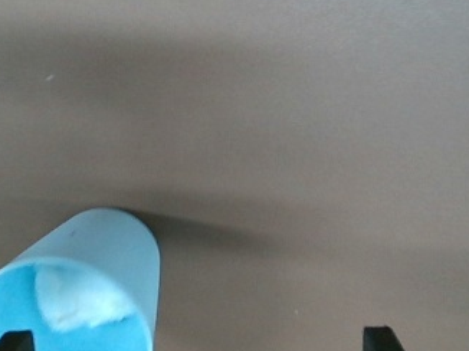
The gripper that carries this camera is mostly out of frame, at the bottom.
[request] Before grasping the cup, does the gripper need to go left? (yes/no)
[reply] yes
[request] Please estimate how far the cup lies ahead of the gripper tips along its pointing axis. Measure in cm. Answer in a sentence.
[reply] Measured along the approach axis, the fingertips are short of the cup by 11.5 centimeters.
